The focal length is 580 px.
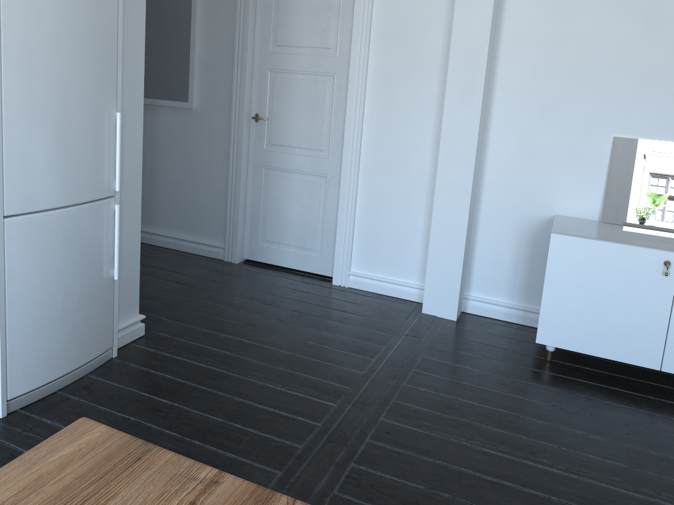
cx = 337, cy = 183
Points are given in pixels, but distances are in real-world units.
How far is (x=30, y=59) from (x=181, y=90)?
7.54 feet

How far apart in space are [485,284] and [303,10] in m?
2.25

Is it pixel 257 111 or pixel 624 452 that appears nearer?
pixel 624 452

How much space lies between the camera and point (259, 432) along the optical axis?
2.34 m

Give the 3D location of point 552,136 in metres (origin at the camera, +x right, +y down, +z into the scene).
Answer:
(1.30, -0.28, 3.50)

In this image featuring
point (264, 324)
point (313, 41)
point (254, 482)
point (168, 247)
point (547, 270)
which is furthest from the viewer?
point (168, 247)

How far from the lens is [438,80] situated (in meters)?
3.72

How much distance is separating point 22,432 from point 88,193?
97cm

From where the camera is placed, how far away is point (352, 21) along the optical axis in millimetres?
3949

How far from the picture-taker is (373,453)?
2264 mm

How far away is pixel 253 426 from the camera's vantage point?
7.81 feet

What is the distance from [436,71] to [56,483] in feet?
10.5

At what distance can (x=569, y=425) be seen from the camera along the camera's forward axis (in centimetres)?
257

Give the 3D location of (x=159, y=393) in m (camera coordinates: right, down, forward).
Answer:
(-0.79, 0.93, 2.57)

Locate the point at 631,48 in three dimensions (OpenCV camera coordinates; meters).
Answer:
(1.67, -0.77, 3.28)

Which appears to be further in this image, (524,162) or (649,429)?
(524,162)

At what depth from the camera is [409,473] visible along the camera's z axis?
85.1 inches

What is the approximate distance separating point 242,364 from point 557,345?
1658 mm

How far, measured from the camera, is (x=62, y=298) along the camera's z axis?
2.47 meters

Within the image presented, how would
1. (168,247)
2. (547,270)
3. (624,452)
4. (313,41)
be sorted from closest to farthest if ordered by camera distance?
(624,452) → (547,270) → (313,41) → (168,247)

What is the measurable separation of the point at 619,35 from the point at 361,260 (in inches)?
84.5

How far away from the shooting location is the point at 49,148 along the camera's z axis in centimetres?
231

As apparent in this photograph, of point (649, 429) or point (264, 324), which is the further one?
point (264, 324)
